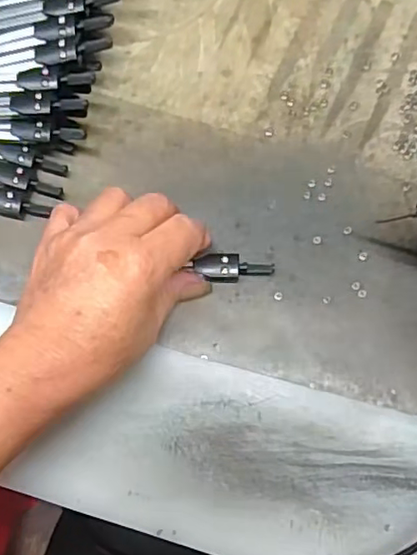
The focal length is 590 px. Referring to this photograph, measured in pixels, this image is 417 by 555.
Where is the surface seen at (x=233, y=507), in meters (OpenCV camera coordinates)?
(0.013, 0.115, 0.282)

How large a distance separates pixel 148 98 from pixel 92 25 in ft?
0.15

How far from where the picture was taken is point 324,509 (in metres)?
0.28

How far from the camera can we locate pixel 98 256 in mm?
255

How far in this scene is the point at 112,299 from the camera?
9.95 inches

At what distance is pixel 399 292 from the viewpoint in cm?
32.4

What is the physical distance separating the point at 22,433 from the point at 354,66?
10.48 inches

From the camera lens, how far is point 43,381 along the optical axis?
9.67 inches

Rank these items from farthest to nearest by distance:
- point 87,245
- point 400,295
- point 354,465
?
1. point 400,295
2. point 354,465
3. point 87,245

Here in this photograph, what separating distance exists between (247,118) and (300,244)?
0.256 ft

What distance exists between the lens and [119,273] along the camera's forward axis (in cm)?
25.3

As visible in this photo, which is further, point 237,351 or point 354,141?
point 354,141

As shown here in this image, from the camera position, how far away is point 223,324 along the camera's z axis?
12.45 inches

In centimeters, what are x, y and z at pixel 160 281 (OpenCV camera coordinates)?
(-2.2, 0.2, 26.4)

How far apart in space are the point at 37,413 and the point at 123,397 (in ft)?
0.19

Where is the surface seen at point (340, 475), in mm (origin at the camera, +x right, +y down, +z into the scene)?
(66, 99, 290)

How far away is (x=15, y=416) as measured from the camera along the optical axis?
0.24m

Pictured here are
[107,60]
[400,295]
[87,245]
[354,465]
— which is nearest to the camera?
[87,245]

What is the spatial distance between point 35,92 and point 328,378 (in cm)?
21.4

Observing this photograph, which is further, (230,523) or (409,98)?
(409,98)

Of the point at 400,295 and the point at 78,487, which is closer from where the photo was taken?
the point at 78,487

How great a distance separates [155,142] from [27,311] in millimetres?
132

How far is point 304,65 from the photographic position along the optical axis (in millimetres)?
358
